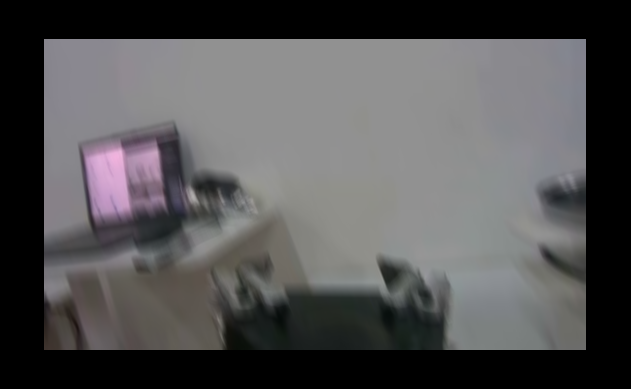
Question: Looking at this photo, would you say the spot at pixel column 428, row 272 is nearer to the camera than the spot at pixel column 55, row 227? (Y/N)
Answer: Y.

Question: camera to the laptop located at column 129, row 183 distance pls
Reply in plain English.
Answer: Roughly 77.5 cm from the viewpoint.

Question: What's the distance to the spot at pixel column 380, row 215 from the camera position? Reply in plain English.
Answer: Depth: 69.1 cm.

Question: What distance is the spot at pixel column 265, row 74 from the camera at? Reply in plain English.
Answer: Roughly 68.9 cm.

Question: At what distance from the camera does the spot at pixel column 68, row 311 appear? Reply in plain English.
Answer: 92.7 cm, roughly.

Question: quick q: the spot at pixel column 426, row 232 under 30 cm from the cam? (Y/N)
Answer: N.

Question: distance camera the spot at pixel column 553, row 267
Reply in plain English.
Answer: Looks like 32.6 cm.

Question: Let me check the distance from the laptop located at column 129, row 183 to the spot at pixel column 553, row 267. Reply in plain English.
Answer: I'd say 93.0 cm.

